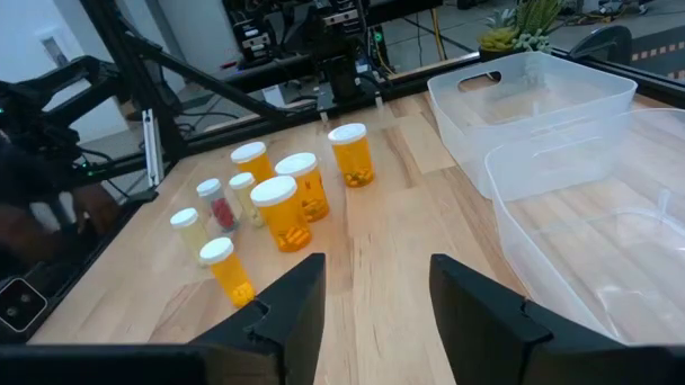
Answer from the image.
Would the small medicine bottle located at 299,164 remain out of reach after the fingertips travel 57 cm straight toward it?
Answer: No
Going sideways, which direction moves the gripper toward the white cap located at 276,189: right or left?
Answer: Left
